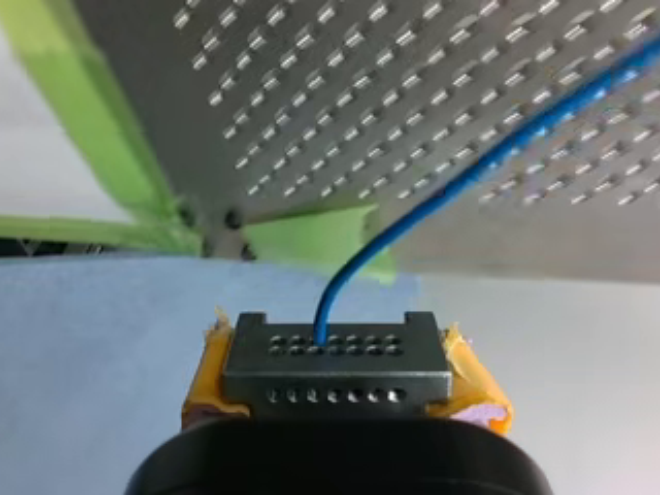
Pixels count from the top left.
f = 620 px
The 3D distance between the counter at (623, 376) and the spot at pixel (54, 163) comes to 55 centimeters.
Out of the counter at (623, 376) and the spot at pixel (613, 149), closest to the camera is the spot at pixel (613, 149).
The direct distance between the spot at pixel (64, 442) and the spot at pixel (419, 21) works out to 49 centimeters.
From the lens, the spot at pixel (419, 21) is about 24 centimeters away.
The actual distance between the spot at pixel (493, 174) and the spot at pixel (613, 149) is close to 5 centimeters.
